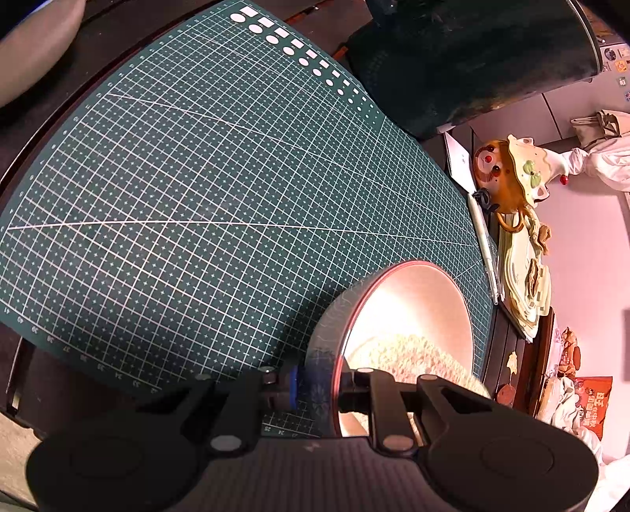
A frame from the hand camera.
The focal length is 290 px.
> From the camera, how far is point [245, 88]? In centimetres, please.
15.6 cm
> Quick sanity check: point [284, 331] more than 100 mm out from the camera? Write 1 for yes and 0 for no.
1
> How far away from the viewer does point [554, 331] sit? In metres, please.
0.663 m
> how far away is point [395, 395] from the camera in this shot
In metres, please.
0.084 m
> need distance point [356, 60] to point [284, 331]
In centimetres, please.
25.0 cm
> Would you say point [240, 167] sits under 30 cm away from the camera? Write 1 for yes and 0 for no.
1
